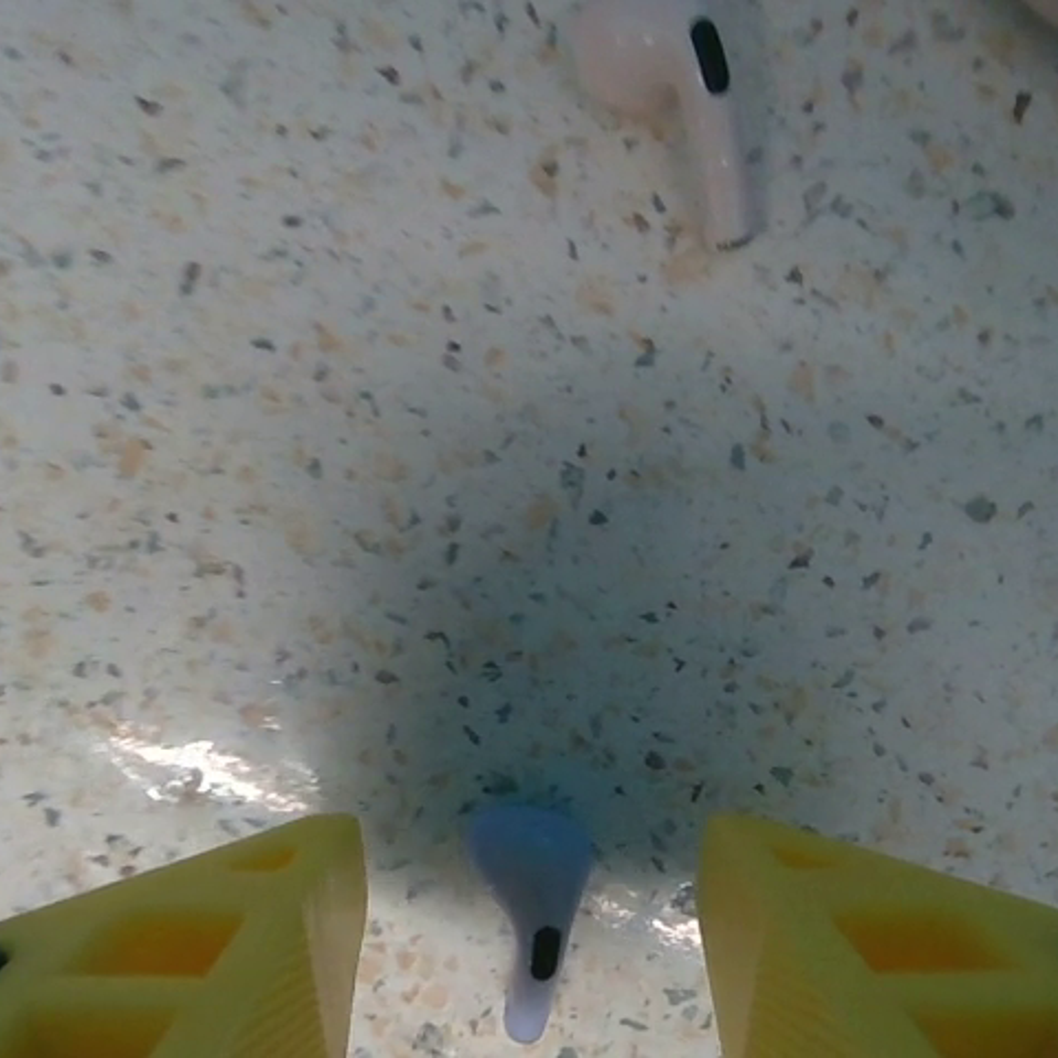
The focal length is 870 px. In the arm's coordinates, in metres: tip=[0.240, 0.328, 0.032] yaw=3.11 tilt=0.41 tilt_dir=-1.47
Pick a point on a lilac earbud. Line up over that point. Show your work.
Lilac earbud: at (534, 887)
Where the gripper would land: (537, 795)
Error right in the image: about 0.000 m
Error up in the image: about -0.010 m
Image right, in the arm's axes = (cos(yaw), sin(yaw)) = (cos(3.11), sin(3.11)) = (-1.000, 0.032)
Image up, in the arm's axes = (-sin(yaw), cos(yaw)) = (-0.032, -1.000)
Move = error right * image right + error up * image up = 0.000 * (-1.000, 0.032) + (-0.010) * (-0.032, -1.000) = (0.000, 0.010) m
Target = tip + move = (0.240, 0.328) + (0.000, 0.010) = (0.240, 0.338) m
Length of the move = sqrt(0.000^2 + 0.010^2) = 0.010 m
Lined up already (within 0.02 m)? 0.010 < 0.02, so yes
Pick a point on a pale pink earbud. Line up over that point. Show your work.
Pale pink earbud: at (691, 100)
Where the gripper would land: (537, 795)
Error right in the image: about 0.018 m
Error up in the image: about 0.083 m
Image right, in the arm's axes = (cos(yaw), sin(yaw)) = (cos(3.11), sin(3.11)) = (-1.000, 0.032)
Image up, in the arm's axes = (-sin(yaw), cos(yaw)) = (-0.032, -1.000)
Move = error right * image right + error up * image up = 0.018 * (-1.000, 0.032) + 0.083 * (-0.032, -1.000) = (-0.021, -0.082) m
Target = tip + move = (0.240, 0.328) + (-0.021, -0.082) = (0.219, 0.246) m
Length of the move = sqrt((-0.021)^2 + (-0.082)^2) = 0.085 m
Lined up already (within 0.02 m)? 0.085 >= 0.02, so no
